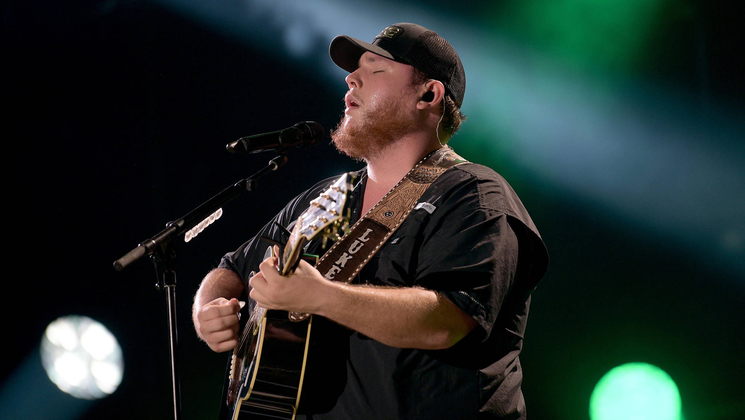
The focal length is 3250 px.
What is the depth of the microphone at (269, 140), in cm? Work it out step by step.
Edges: (229, 151), (322, 127)
Real span across the view ≈ 17.6 cm
Span in the image = √((322 - 229)² + (151 - 127)²) = 96 px
Depth = focal length × real span / span in the image = 3250 × 17.6 / 96 = 595.8 cm
